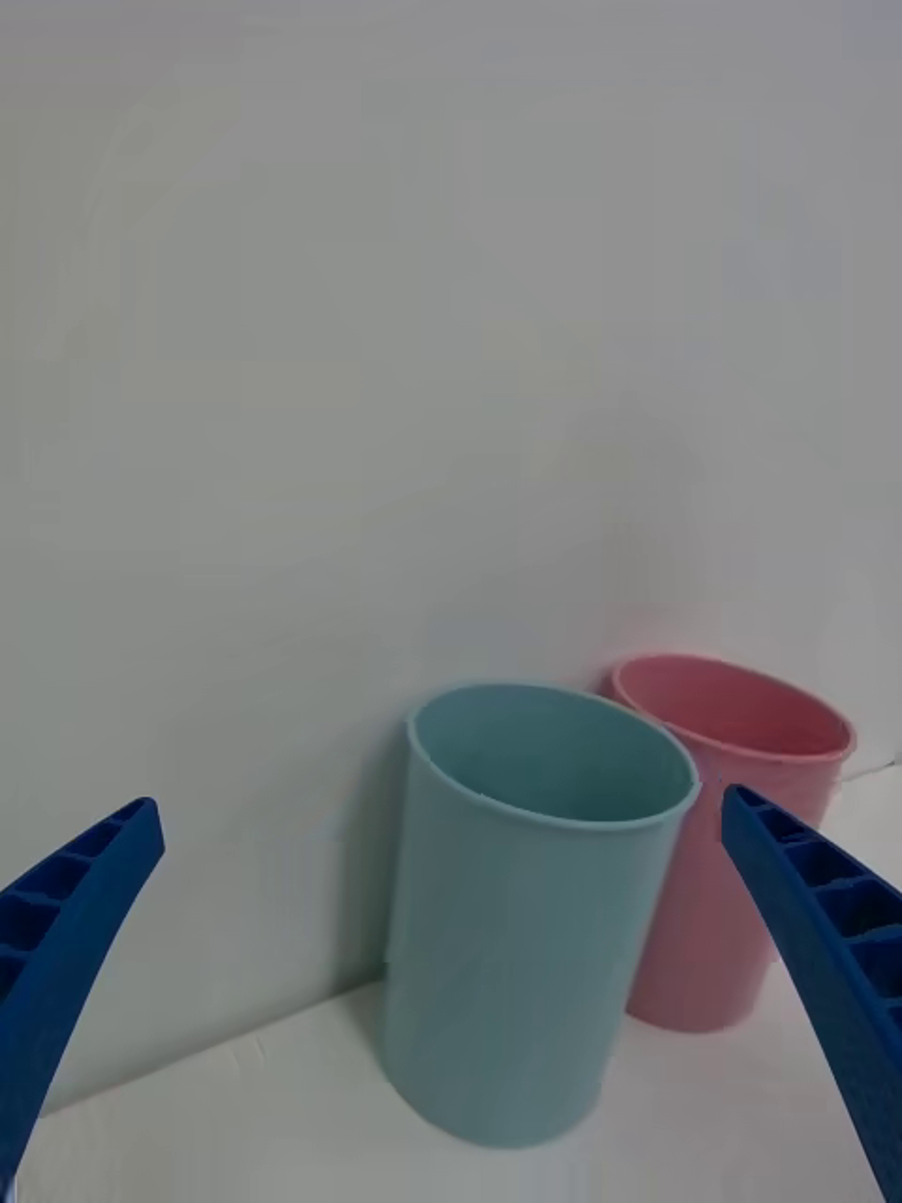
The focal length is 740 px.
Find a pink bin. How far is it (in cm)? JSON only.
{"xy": [754, 724], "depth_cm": 58.4}
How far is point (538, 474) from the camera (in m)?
0.465
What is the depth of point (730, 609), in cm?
63.3
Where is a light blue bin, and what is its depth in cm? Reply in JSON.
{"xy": [528, 921], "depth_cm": 36.7}
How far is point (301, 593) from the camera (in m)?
0.397
